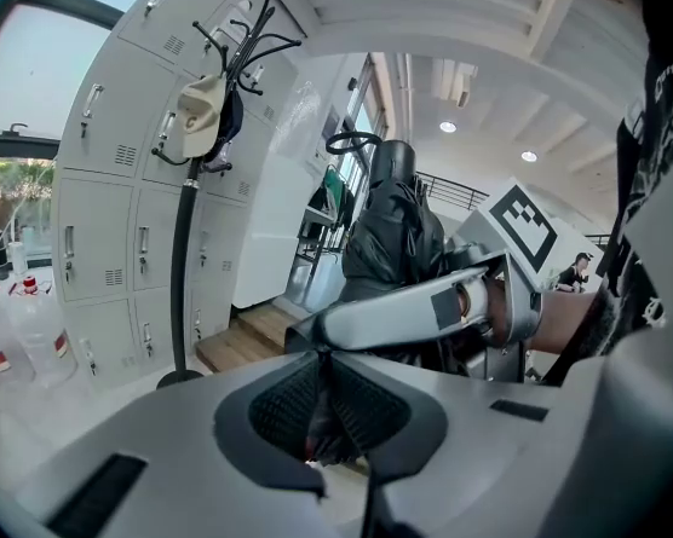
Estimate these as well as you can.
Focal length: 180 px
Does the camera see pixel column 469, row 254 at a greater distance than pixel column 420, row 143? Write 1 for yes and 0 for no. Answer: 0
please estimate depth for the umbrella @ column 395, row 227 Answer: Its depth is about 0.4 feet.
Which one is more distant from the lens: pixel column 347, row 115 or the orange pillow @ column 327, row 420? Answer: I can't find the orange pillow in this picture.
